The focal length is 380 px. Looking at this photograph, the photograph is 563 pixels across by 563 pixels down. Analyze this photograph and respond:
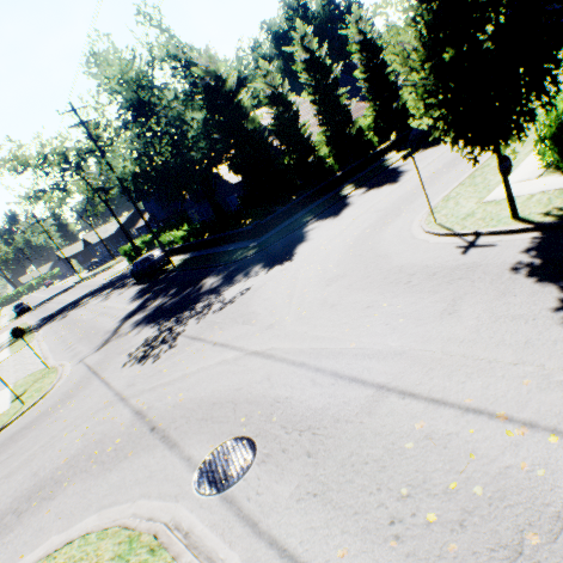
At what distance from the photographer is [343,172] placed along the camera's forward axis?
27369 mm

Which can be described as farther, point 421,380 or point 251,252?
point 251,252

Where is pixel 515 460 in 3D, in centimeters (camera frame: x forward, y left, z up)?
(390, -255, -195)

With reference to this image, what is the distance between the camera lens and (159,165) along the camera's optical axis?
91.8 ft

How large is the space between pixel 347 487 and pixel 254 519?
53.3 inches

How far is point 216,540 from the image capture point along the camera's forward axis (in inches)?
197

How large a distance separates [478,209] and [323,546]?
9671 mm

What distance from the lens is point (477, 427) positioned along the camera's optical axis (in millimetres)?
4502

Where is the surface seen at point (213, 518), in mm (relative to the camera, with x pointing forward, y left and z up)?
(5374, 944, -3337)

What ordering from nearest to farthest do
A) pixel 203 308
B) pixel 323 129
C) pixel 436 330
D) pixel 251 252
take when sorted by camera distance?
pixel 436 330, pixel 203 308, pixel 251 252, pixel 323 129

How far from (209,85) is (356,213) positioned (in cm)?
1215

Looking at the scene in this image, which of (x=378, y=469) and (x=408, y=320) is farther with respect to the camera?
(x=408, y=320)

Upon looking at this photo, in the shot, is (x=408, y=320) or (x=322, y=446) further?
(x=408, y=320)

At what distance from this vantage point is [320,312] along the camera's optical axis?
31.9ft

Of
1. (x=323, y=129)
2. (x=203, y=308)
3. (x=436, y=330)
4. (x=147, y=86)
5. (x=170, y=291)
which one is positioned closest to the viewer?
(x=436, y=330)

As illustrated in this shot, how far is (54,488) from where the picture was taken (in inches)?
327

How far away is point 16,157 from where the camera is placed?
151 ft

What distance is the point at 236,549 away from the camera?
4.75m

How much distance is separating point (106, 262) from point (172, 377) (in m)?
73.1

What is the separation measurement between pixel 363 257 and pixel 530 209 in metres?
4.63

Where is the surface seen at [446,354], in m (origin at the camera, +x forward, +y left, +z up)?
(5.98, -2.69, -1.19)

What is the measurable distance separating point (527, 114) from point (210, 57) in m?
20.4

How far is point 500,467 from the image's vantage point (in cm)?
392
